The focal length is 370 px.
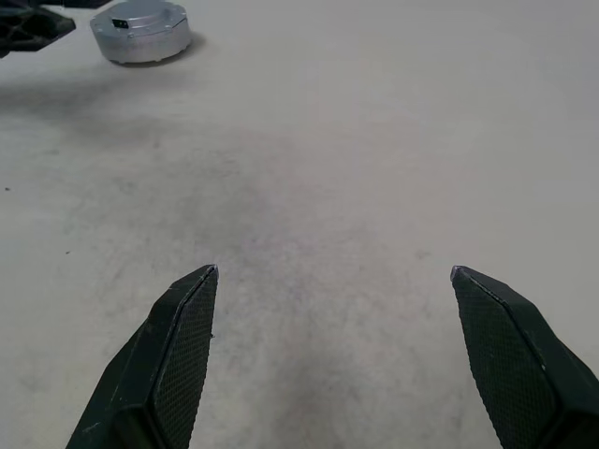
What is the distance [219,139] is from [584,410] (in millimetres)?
252

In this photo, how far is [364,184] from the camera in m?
0.228

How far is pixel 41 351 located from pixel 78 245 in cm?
6.2

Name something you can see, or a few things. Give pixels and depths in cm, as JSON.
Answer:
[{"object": "motor housing", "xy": [141, 32], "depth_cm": 33.1}]

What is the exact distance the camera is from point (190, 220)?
21.1 centimetres

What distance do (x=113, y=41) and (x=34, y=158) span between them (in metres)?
0.140

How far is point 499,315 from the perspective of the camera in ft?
0.258

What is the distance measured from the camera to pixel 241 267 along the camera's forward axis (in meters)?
0.186

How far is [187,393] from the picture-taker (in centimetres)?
7.6

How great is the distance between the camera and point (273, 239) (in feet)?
0.650

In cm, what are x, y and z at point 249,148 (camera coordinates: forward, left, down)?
(26.1, 3.2, -5.3)

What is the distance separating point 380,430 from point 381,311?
50 mm

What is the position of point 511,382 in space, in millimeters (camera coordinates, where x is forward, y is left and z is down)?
(73, -44, 32)

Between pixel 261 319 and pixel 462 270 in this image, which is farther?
pixel 261 319

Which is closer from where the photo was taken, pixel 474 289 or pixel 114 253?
pixel 474 289

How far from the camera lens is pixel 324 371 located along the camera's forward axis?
0.485ft

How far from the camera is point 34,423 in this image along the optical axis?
13.7 centimetres

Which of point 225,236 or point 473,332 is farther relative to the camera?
point 225,236
